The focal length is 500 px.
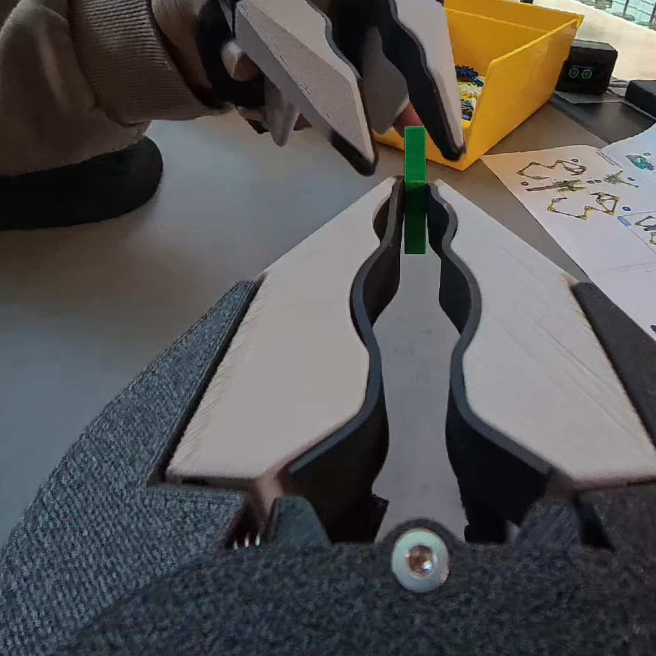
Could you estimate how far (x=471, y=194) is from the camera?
39.5 centimetres

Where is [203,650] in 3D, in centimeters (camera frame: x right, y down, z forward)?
(-1.0, 2.8, 5.4)

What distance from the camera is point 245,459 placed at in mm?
73

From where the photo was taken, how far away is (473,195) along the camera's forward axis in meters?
0.396

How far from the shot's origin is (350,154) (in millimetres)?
140

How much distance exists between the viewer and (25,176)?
380mm

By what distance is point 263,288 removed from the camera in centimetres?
9.9

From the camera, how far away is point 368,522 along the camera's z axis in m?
0.215

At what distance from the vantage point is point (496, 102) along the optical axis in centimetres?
39.1

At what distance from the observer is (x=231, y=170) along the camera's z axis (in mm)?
422
